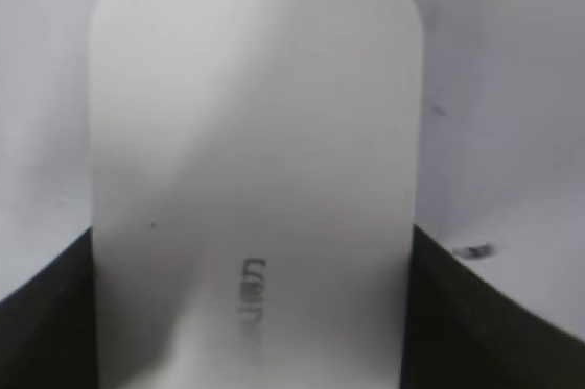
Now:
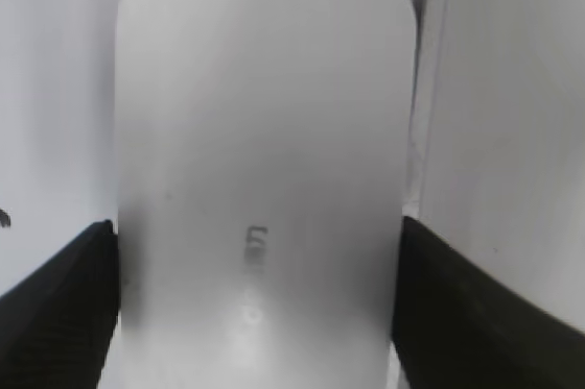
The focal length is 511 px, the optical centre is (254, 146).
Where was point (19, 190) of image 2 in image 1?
out of view
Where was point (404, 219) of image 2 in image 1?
on the gripper
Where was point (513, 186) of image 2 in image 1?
out of view
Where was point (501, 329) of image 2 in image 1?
on the gripper
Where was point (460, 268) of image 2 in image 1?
on the gripper
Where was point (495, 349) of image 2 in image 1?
on the gripper
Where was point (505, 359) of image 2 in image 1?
on the gripper
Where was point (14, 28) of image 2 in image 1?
out of view
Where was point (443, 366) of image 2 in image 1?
on the gripper
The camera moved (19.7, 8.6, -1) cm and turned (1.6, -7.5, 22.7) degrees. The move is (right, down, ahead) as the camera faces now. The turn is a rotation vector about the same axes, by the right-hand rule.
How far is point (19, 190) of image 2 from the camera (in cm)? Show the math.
Match in image 1: out of view, so can't triangulate
Depth by eye ≈ 14.4 cm
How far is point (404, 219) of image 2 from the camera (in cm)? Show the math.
Match in image 1: it moves with the camera, so can't triangulate
Depth by eye ≈ 11.6 cm
